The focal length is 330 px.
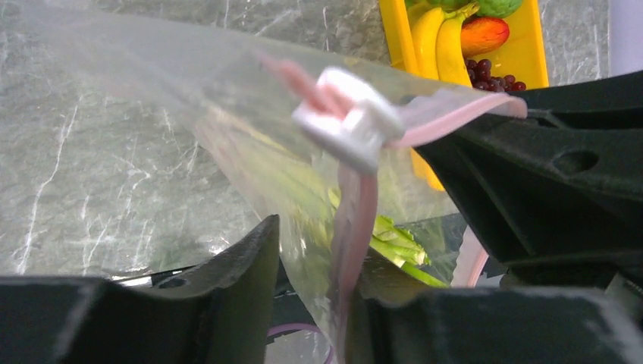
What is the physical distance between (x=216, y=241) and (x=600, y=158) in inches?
15.68

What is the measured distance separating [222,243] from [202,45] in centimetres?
24.4

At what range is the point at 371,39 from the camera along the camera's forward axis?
1.532ft

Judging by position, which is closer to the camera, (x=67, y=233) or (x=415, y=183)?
(x=67, y=233)

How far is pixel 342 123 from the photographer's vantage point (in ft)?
0.245

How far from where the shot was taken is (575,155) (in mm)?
85

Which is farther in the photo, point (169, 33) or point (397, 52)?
point (397, 52)

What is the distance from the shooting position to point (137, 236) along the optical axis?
38.4 cm

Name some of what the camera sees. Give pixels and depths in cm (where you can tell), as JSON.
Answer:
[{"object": "leek", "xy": [390, 241]}, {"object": "yellow tray", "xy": [534, 45], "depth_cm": 49.5}, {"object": "zip-top bag", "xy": [151, 98], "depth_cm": 37.9}]

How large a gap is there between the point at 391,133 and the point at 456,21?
457mm

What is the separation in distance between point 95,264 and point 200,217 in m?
0.125

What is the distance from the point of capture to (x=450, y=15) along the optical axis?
45.2cm

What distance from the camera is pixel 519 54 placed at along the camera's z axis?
1.685 feet

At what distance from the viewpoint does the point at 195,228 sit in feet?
1.326

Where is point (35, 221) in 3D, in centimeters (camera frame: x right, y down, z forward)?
(-30.8, 4.0, 34.9)

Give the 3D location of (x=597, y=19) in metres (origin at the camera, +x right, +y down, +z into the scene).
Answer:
(0.531, -0.317, 0.623)

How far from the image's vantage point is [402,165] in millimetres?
497
